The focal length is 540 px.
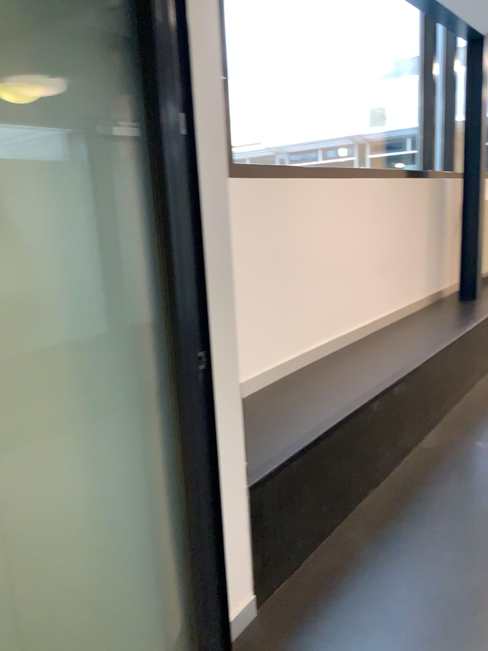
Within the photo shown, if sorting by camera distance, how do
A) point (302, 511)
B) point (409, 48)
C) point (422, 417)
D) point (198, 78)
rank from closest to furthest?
1. point (198, 78)
2. point (302, 511)
3. point (422, 417)
4. point (409, 48)

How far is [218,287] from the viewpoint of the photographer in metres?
1.71

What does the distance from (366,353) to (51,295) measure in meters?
2.44

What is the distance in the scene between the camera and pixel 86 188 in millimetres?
1238

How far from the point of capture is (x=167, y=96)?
1.25 meters

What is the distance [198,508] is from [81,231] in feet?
2.67

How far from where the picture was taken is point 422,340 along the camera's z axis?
3.54 meters

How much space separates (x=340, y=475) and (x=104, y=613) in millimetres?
1322

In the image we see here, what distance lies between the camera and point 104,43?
125 centimetres

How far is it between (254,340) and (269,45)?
2582 mm

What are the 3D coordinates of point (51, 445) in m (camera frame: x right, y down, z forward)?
(-0.43, 0.29, 1.22)

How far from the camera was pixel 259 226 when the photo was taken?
2701 mm

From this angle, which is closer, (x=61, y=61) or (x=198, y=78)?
(x=61, y=61)

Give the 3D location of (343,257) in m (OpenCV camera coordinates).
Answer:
(0.64, -0.39, 3.47)

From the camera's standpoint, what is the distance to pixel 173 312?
1327 mm

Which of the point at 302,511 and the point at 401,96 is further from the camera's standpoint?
the point at 401,96

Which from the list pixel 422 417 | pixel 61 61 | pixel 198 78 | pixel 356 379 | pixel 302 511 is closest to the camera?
pixel 61 61

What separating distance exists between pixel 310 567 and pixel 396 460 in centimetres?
103

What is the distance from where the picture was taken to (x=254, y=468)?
6.43 feet

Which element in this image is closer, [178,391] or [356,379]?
[178,391]

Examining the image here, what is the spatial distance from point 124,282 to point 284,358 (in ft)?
5.78

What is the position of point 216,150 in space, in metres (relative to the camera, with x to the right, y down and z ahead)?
(-0.08, -0.50, 1.59)

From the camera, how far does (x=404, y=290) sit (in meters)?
4.35
